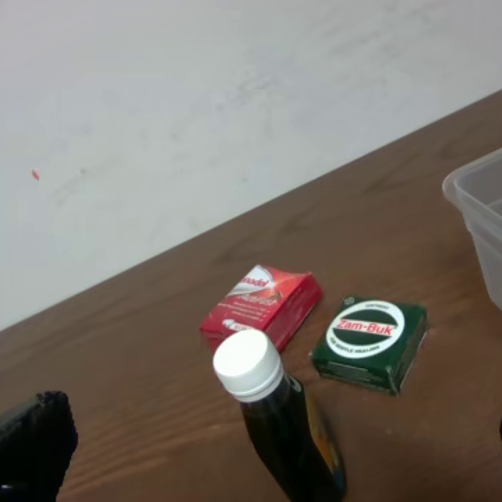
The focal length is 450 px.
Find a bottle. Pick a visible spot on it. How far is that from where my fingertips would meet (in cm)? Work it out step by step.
Where the fingertips would meet: at (271, 412), depth ≈ 9.5 cm
Bottle: at (290, 437), depth ≈ 22.1 cm
Ahead = object depth − fingertip depth = 22.1 − 9.5 = 12.6 cm
Right of the fingertips ≈ 0.8 cm
Down from the fingertips ≈ 5.7 cm
Straight-line distance = √(ahead² + right² + down²) = √(12.6² + 0.8² + 5.7²) = 13.9 cm
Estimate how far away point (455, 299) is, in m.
0.347
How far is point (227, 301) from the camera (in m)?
0.398
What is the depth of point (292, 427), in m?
0.220
